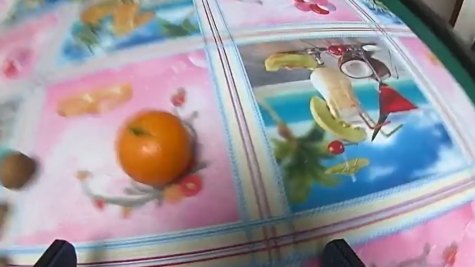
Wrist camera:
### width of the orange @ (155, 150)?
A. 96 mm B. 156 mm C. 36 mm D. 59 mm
C. 36 mm

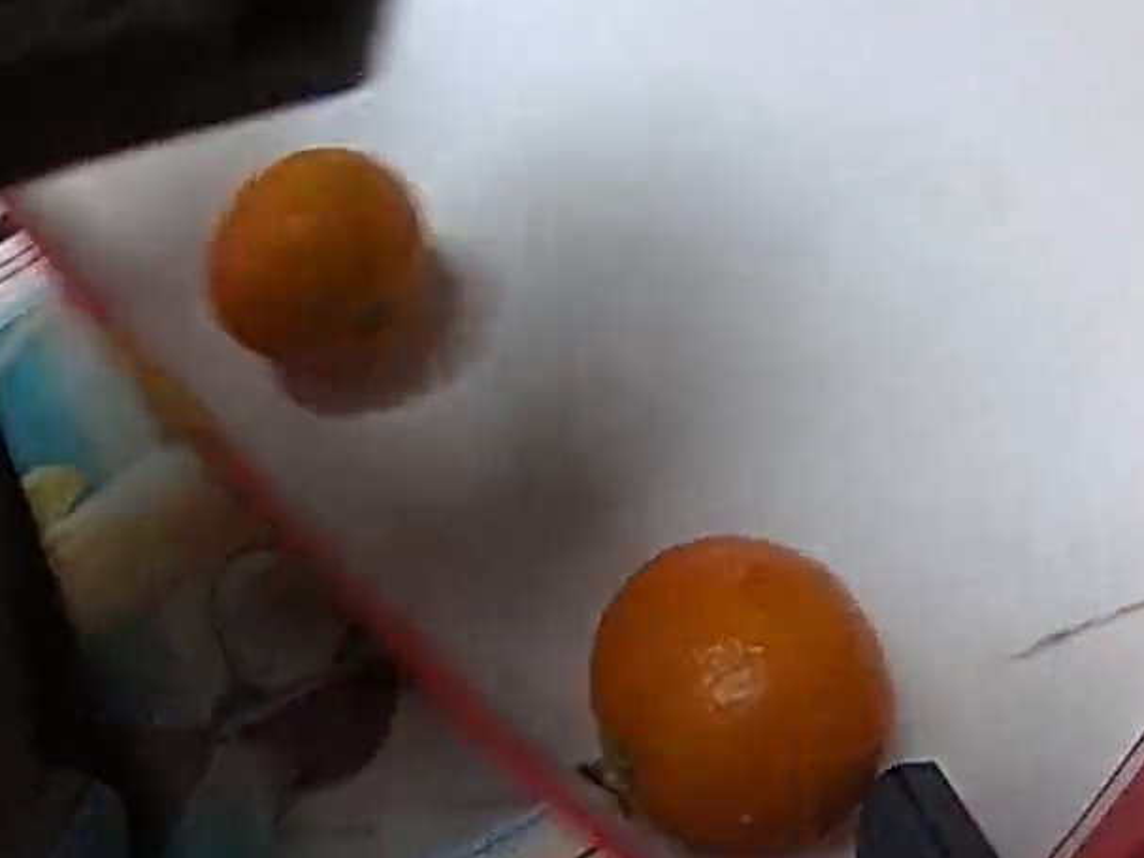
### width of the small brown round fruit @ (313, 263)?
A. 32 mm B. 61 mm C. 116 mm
A. 32 mm

